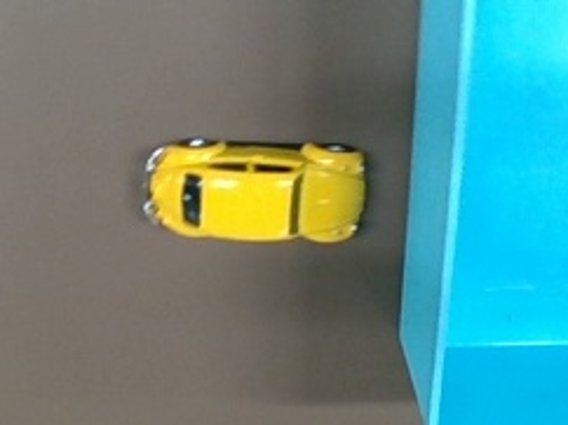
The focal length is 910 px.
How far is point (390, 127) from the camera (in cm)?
45.5
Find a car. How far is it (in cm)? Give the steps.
Position in the image: (254, 193)
Endpoints: (147, 188), (365, 196)
Size in pixels = sqrt((365 - 147)^2 + (196 - 188)^2) = 218 px
Physical size ≈ 10.8 cm
Depth = focal length * physical size / size in pixels = 910 * 10.8 / 218 = 45.1 cm
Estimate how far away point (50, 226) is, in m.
0.47
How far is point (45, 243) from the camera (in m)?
0.47
